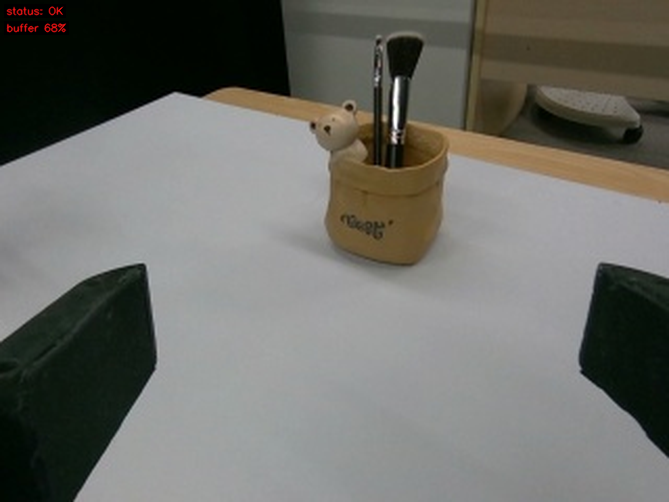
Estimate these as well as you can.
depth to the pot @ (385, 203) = 11.3in
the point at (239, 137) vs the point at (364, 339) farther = The point at (239, 137)
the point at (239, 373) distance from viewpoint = 10.1in
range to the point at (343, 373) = 9.9in
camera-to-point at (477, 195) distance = 15.0in
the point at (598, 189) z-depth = 14.7in
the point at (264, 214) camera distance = 15.2in
